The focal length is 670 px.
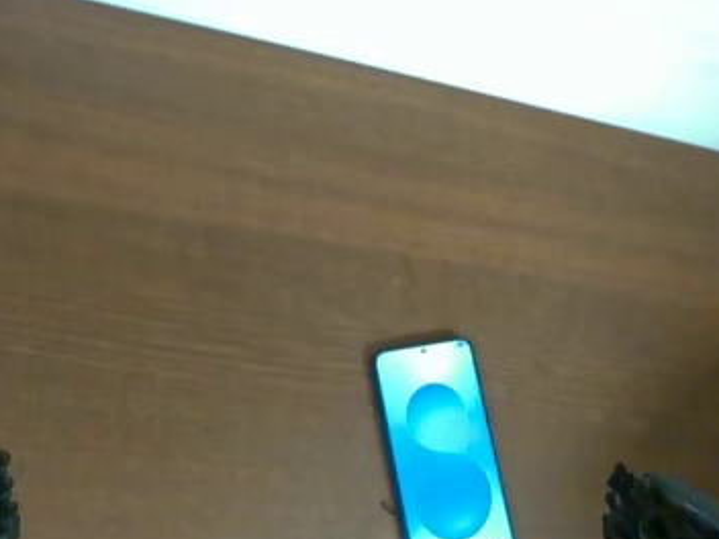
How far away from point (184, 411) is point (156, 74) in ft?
0.769

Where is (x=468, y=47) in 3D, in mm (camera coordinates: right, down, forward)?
(80, -164, 494)

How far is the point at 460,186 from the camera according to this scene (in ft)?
1.708

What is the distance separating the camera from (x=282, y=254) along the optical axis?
0.458m

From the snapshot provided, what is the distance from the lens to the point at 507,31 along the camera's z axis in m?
0.474

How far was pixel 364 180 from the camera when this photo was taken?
1.620ft

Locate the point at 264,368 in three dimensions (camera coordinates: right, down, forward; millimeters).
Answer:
(-63, 65, 433)

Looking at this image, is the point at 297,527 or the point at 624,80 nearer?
the point at 297,527

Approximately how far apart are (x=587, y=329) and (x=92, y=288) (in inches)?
14.40

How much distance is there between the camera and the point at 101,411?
39.4cm

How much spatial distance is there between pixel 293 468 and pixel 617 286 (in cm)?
30.2

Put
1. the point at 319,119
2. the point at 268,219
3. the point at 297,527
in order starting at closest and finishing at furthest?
the point at 297,527 < the point at 268,219 < the point at 319,119

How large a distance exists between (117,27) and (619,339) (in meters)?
0.446

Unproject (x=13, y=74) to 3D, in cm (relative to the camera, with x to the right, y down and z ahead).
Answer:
(-23.0, -13.0, 42.6)

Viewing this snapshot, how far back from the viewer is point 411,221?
0.498m

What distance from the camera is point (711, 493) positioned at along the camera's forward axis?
525 millimetres

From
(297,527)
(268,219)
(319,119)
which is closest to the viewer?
(297,527)

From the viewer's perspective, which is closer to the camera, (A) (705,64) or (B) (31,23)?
(B) (31,23)

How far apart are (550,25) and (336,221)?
0.201 metres

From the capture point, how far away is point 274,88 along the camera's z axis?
48.8cm

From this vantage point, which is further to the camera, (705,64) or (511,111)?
(511,111)

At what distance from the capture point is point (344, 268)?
0.471 metres

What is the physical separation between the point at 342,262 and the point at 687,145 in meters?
0.356
